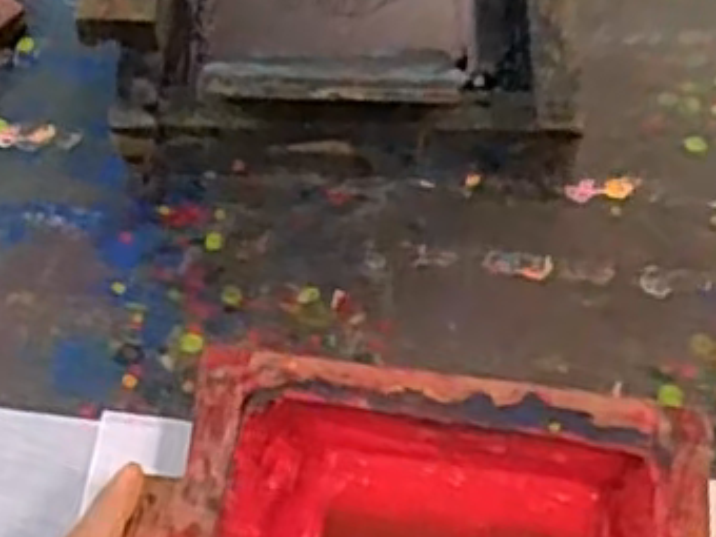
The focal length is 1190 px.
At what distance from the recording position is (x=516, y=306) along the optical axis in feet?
1.903

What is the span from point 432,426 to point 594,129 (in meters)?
0.204

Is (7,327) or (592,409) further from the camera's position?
(7,327)

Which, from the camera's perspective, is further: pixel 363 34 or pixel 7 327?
pixel 363 34

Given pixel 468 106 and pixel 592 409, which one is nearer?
pixel 592 409

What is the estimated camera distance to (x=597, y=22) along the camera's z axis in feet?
2.154

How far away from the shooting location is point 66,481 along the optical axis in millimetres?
538

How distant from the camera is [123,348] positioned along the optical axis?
1.888 feet

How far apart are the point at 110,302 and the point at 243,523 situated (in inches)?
5.29

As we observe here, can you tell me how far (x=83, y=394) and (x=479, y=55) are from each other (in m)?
0.278

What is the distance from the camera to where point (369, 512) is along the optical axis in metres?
0.525

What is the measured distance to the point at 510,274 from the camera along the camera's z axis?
23.09 inches

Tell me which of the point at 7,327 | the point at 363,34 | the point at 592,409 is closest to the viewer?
the point at 592,409

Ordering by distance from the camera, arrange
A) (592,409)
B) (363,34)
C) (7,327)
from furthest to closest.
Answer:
1. (363,34)
2. (7,327)
3. (592,409)

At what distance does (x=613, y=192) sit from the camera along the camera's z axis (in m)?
0.609

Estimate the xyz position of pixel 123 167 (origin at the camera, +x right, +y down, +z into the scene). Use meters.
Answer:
(-0.123, -0.053, 0.617)

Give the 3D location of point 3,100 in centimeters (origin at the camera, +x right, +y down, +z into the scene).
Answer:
(-19.5, -9.3, 64.4)

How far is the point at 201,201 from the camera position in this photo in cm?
60.7

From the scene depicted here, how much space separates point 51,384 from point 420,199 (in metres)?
0.205

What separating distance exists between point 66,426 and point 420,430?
6.62 inches

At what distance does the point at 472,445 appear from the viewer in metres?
0.516

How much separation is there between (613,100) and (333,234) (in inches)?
6.68

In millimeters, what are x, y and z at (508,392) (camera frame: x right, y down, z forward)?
(64, 53, 513)
